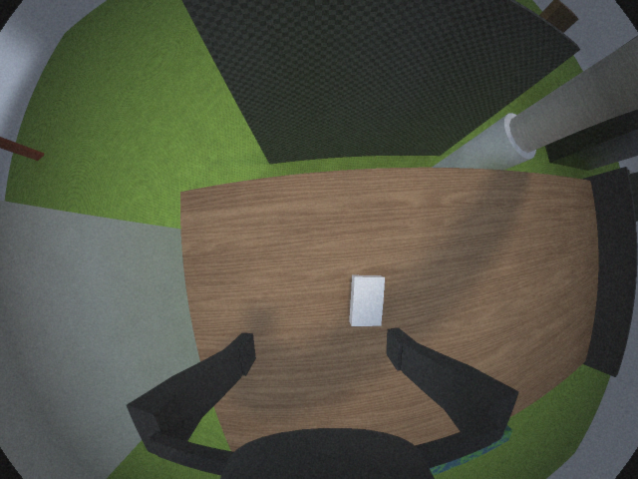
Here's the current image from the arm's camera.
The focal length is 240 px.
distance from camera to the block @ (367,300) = 10 inches
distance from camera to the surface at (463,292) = 11 inches
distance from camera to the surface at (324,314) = 11 inches
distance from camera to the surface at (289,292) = 11 inches
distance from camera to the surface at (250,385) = 11 inches
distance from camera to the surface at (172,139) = 45 inches
